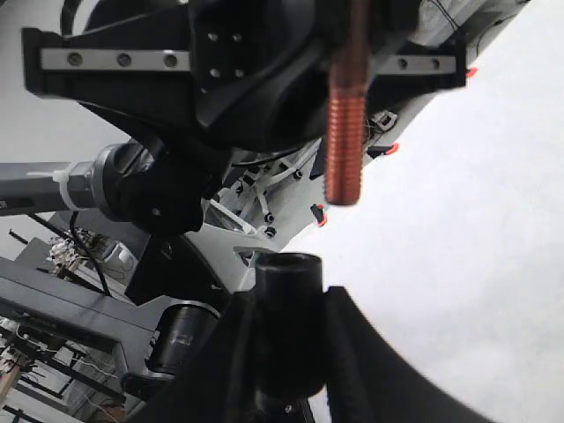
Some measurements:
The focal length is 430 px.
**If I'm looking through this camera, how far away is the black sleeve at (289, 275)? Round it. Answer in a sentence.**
Seen from the camera, the black sleeve at (289, 275) lies at a depth of 10 cm.

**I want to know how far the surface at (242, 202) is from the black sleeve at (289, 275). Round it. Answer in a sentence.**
The surface at (242, 202) and the black sleeve at (289, 275) are 303 cm apart.

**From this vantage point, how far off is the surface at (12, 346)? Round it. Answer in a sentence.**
From where the picture was taken, the surface at (12, 346) is about 257 cm away.

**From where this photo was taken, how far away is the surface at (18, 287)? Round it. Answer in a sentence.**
From the viewpoint of this photo, the surface at (18, 287) is 47 cm away.

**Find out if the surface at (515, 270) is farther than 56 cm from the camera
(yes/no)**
No

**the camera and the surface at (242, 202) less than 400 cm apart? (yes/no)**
Yes

